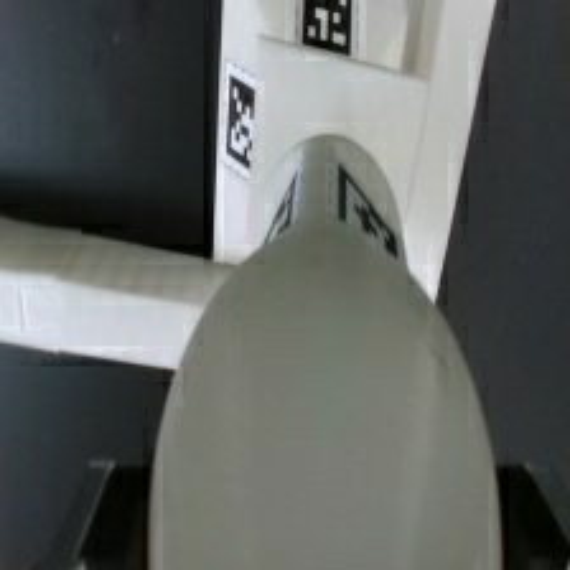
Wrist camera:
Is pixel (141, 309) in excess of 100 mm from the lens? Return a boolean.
True
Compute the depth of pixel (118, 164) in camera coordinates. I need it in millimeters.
Roughly 194 mm from the viewpoint.
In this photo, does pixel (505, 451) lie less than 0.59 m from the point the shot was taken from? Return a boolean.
True
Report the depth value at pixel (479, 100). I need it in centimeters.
Pixel (479, 100) sits about 19.5 cm away.
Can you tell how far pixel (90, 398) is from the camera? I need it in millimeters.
Depth: 225 mm.
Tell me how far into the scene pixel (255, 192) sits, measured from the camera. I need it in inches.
Roughly 5.4 in.
